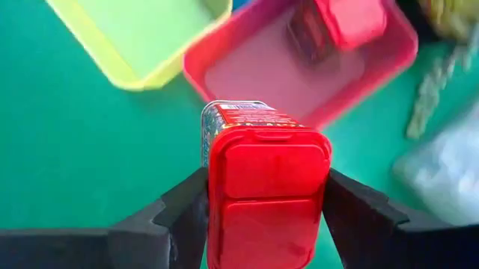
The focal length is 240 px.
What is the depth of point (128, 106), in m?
0.278
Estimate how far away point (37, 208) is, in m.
0.282
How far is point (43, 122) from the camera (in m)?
0.272
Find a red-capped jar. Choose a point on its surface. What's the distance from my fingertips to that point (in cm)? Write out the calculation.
Where the fingertips would meet: at (266, 177), depth ≈ 10.9 cm
Red-capped jar: at (266, 154), depth ≈ 8.3 cm
Ahead = object depth - fingertip depth = 8.3 - 10.9 = -2.6 cm
Right of the fingertips ≈ -0.3 cm
Down from the fingertips ≈ -1.2 cm
Distance = sqrt(ahead^2 + right^2 + down^2) = sqrt((-2.6)^2 + (-0.3)^2 + (-1.2)^2) = 2.9 cm
